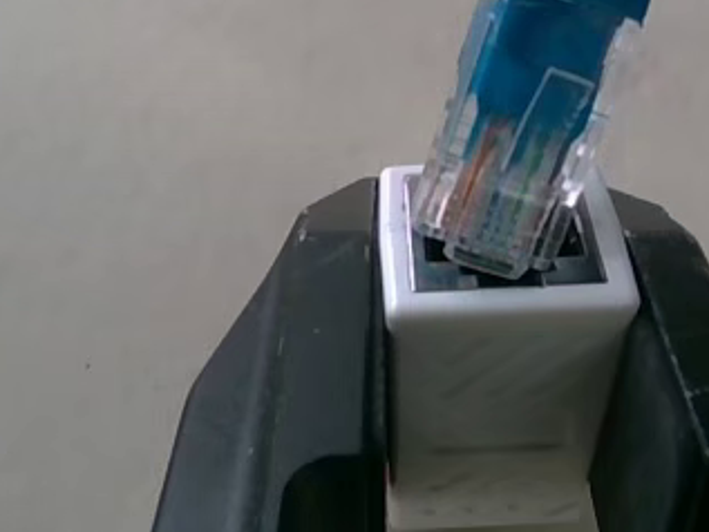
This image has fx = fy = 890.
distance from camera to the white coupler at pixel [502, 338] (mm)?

72

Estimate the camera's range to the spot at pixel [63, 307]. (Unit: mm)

102

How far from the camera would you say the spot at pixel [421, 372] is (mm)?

74

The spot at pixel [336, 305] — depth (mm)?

71

